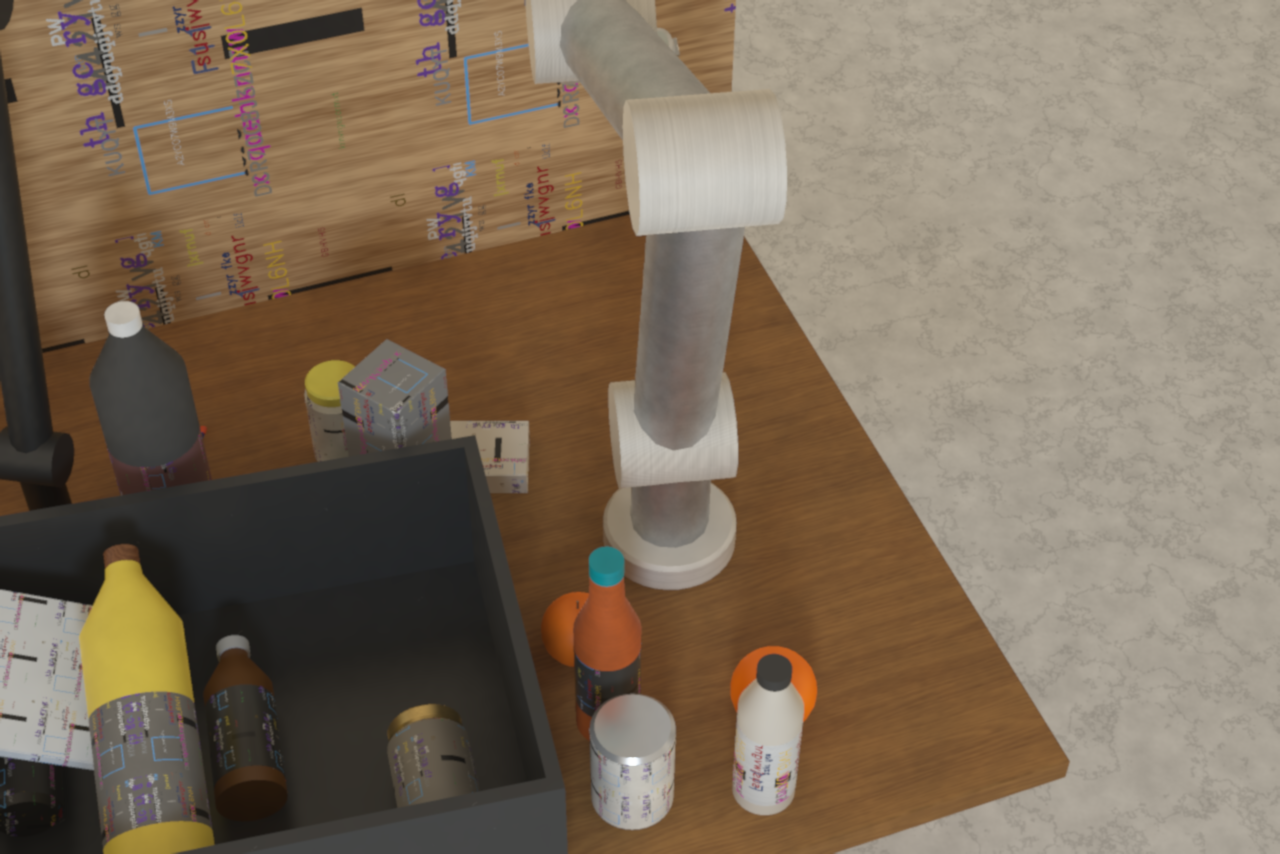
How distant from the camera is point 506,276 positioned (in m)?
2.227

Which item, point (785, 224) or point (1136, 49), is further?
point (1136, 49)

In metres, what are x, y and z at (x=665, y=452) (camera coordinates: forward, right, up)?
(1.790, 0.024, -0.024)

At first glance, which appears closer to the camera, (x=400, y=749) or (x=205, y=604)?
(x=400, y=749)

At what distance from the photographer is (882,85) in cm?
402.7

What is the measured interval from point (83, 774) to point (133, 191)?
0.625 meters

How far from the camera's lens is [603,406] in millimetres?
2084

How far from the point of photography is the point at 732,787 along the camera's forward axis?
1.750 metres

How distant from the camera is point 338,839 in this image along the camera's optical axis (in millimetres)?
1528

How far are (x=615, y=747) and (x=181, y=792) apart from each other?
36.1 centimetres

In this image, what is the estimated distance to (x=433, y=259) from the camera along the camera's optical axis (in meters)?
2.243

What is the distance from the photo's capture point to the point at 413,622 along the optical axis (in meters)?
1.877

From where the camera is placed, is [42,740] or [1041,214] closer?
[42,740]

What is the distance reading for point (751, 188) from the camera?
1424 mm

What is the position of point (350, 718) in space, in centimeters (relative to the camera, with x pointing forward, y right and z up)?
(180.0, -26.9, -27.1)

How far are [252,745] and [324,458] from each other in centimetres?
38.7

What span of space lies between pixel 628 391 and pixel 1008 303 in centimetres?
190.6
